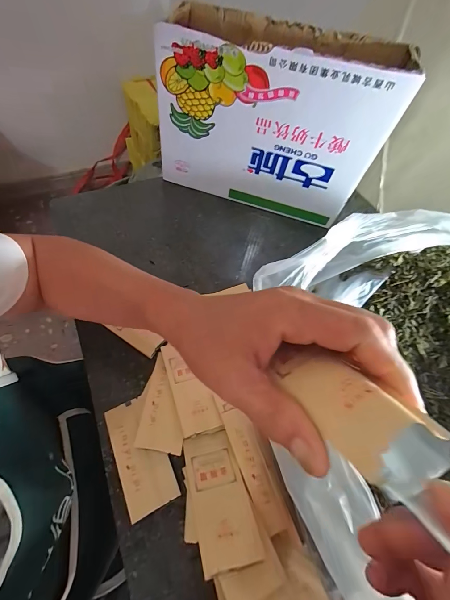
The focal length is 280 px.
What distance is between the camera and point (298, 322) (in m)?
0.15

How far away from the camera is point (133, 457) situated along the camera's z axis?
1.039 ft

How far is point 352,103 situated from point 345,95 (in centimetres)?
1.5

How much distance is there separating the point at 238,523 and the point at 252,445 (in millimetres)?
68

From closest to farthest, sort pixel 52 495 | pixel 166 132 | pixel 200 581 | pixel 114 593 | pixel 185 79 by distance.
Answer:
pixel 52 495 → pixel 200 581 → pixel 114 593 → pixel 185 79 → pixel 166 132

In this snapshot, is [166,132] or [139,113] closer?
[166,132]

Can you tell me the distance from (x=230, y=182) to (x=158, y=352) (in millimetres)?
340

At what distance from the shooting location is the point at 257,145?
439 mm

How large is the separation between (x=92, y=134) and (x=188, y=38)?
4.250ft

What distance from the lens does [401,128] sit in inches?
19.33

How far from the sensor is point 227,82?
0.37 m

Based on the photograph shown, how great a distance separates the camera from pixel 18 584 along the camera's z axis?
8.26 inches

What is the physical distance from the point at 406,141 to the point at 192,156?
0.38 m

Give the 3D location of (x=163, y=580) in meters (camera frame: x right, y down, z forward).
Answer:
(-0.061, 0.254, 0.284)

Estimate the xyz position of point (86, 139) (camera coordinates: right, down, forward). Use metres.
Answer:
(-0.750, -0.863, 1.342)

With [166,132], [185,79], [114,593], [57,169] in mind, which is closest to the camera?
[114,593]

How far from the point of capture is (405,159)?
0.52 metres

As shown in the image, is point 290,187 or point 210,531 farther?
point 290,187

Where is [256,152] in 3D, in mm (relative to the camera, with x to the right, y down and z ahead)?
(46, -249, 450)

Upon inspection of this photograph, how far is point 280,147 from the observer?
43.4 cm

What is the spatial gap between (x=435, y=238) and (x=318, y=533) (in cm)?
30.3

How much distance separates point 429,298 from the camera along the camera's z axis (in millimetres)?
299
